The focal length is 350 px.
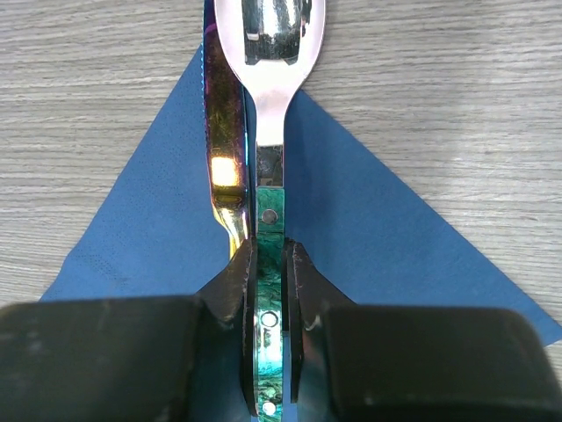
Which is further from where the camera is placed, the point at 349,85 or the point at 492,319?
the point at 349,85

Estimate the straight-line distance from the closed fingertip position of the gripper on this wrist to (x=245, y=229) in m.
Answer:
0.019

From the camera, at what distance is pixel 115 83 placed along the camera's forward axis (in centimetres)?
16.0

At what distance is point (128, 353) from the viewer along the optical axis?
0.031 metres

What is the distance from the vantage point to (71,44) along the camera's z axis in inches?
6.28

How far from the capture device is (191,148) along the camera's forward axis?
0.161 meters

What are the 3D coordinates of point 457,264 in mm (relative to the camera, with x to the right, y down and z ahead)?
(77, 23, 149)

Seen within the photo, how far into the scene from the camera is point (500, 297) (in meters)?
0.149

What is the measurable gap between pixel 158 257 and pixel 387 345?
17.0cm

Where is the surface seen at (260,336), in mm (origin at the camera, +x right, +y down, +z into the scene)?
(-8, 46, 126)

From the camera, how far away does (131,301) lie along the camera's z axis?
1.38 inches

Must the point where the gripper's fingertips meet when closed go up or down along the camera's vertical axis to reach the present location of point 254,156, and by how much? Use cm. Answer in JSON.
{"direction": "up", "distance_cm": 4.2}

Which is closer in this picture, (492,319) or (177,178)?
(492,319)

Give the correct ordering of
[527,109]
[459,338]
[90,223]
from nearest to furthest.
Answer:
[459,338], [527,109], [90,223]

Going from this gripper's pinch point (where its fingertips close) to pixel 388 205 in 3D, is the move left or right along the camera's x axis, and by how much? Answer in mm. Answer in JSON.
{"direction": "right", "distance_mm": 49}

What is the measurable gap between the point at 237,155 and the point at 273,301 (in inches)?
2.44

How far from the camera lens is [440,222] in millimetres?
146

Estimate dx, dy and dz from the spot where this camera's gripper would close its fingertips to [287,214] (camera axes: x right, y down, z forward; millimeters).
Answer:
(5, -16, 10)

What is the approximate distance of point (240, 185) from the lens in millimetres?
150

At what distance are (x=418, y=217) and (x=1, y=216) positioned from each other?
23.1 centimetres

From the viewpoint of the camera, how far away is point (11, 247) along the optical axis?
207 mm

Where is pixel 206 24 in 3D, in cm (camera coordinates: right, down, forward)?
(-2.9, -7.2, 13.2)

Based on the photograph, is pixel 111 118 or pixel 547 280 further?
pixel 111 118

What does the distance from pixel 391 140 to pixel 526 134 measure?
49 mm

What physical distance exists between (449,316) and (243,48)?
4.81 inches

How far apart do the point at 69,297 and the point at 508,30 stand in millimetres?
256

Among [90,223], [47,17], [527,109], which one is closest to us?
[527,109]
